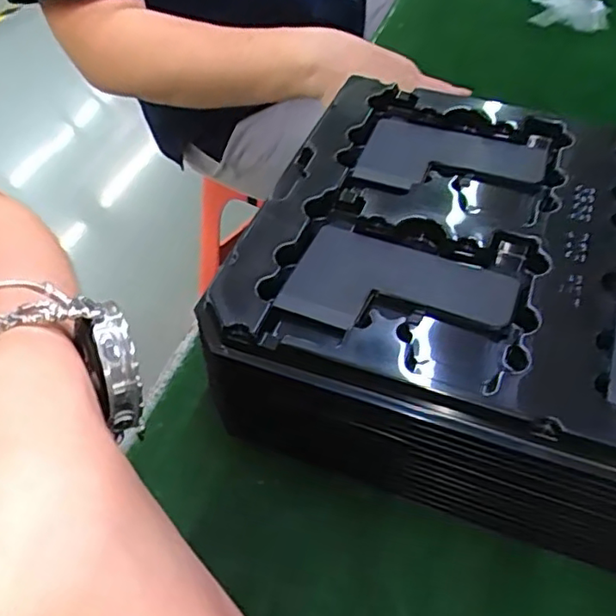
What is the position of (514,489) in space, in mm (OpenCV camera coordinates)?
(82, 72, 247)

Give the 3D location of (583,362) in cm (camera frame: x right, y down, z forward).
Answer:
(10.7, 2.1, 24.0)

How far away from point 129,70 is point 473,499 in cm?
48.1

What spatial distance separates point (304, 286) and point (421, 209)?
0.07 m

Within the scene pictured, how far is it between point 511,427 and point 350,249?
0.363 ft

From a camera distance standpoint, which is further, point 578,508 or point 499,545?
point 499,545

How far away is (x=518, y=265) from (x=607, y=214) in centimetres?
5.6

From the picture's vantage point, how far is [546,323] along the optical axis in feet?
0.83

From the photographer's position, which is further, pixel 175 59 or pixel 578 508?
pixel 175 59

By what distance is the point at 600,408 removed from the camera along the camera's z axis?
0.23 m

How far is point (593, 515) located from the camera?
0.786 ft

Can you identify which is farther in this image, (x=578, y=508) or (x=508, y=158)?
(x=508, y=158)

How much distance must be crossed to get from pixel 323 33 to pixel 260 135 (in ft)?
0.92

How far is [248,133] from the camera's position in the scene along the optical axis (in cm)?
77.3

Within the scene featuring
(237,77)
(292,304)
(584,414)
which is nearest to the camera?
(584,414)

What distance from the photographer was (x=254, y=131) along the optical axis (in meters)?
0.77

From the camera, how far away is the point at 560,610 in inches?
10.00

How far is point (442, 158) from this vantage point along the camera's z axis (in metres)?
0.34

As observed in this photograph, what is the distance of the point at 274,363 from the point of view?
0.25 m

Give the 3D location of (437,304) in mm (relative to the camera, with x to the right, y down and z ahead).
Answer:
(56, -2, 268)

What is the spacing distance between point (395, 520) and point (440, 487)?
30 mm

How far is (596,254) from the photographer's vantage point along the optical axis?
27.9 cm

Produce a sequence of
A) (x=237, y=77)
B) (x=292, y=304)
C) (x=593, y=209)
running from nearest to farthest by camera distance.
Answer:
(x=292, y=304)
(x=593, y=209)
(x=237, y=77)
